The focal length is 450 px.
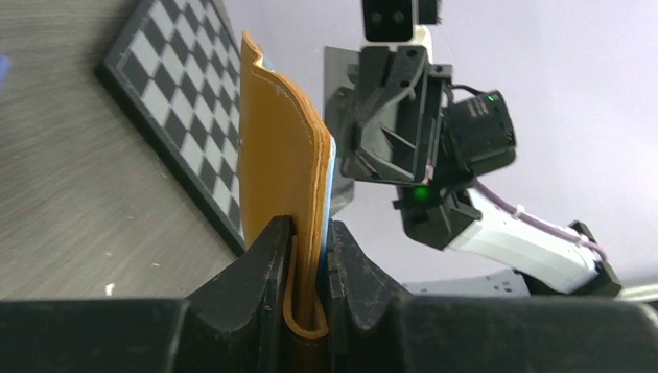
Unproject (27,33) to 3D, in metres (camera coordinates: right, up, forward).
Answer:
(-0.221, 0.112, 0.315)

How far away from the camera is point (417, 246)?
90.0cm

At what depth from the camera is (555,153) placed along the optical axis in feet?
2.697

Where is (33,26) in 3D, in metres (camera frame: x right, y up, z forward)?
(-0.222, 0.120, 0.323)

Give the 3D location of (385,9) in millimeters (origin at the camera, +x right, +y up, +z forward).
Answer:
(45, 139, 351)

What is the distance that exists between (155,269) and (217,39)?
0.359 meters

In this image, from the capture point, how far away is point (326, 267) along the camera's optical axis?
10.6cm

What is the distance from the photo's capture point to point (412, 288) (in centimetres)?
88.6

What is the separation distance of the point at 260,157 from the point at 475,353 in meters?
0.129

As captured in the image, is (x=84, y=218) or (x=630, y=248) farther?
(x=630, y=248)

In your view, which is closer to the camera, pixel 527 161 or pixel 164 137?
pixel 164 137

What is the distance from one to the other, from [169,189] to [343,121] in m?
0.226

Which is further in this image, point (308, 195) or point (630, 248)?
point (630, 248)

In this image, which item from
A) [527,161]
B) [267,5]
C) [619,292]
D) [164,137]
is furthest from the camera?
[527,161]

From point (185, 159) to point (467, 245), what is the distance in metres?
0.304

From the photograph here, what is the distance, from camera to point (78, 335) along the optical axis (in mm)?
32

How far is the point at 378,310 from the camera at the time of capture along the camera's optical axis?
0.074 metres

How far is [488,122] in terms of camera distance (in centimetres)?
39.2

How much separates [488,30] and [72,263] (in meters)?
0.707

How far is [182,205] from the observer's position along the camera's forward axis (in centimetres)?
47.6

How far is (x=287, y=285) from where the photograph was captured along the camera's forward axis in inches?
4.25

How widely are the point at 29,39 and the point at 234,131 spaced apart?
1.022 ft

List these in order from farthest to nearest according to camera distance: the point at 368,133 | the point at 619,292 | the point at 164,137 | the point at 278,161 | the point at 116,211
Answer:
the point at 619,292, the point at 164,137, the point at 116,211, the point at 368,133, the point at 278,161
